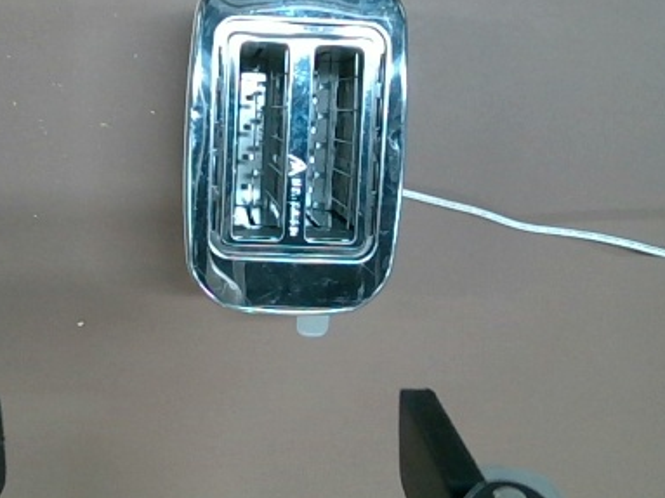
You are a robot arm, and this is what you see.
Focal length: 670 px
the toaster at (297, 158) lateral side: Right.
gripper advance to level with the toaster at (297, 158): 31.0 cm.
Fingers up or down in cam image for the toaster at (297, 158): Up.
